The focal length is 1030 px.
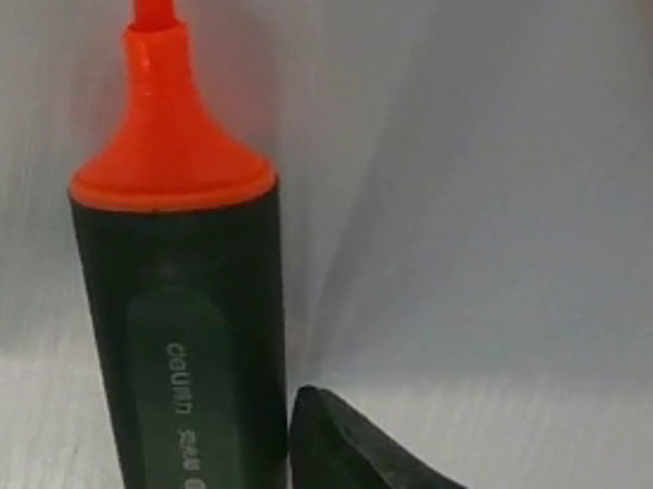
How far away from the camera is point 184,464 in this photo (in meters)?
0.141

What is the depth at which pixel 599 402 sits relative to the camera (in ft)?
0.531

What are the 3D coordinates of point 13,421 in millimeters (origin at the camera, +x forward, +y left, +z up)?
(158, 50, -28)

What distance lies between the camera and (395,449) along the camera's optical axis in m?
0.118

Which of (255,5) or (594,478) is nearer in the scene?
(255,5)

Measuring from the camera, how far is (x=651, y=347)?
0.518ft

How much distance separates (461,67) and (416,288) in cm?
3.2

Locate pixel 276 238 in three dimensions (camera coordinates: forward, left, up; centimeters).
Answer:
(13.4, 0.7, 0.1)

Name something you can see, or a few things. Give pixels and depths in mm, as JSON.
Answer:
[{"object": "black highlighter", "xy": [191, 404], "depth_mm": 136}]

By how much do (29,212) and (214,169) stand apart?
32 mm

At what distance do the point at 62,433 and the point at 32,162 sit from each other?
0.047 meters

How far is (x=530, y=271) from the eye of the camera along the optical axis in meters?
0.151

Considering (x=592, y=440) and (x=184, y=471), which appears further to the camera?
(x=592, y=440)

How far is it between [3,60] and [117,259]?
0.104 ft

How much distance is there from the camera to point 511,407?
161 millimetres

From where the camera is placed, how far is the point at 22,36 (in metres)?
0.131

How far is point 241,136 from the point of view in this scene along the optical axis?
0.457 ft
